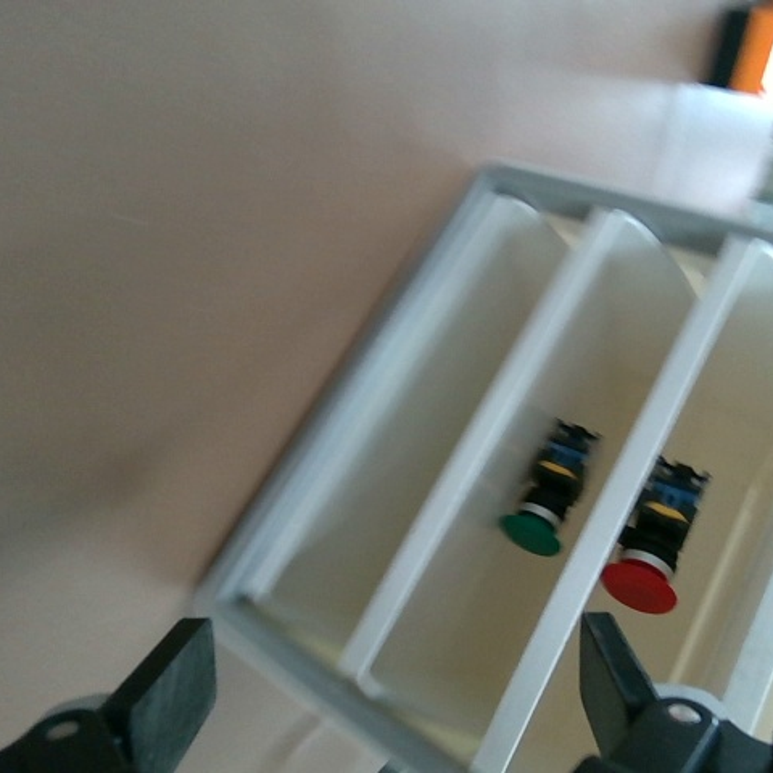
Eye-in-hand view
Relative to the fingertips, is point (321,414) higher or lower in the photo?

higher

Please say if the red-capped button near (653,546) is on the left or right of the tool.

right

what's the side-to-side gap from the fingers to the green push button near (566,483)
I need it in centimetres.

8.2 right

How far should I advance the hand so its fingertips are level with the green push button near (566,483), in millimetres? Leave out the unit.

195

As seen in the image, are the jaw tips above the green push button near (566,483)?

no

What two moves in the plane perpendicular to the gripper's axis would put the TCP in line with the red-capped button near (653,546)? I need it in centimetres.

11.6 right, 2.6 down

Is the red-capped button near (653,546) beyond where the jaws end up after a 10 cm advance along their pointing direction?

yes

